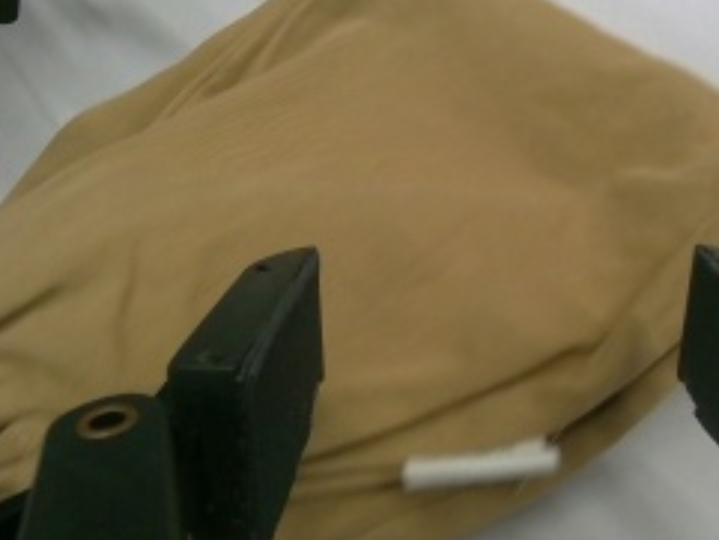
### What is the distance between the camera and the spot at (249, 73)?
21.0 centimetres

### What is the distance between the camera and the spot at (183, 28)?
25.8 centimetres

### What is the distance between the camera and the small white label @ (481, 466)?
11.7 centimetres

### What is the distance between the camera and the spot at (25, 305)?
17.3 centimetres

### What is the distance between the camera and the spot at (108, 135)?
21.2 centimetres

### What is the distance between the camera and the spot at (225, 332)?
7.7 centimetres

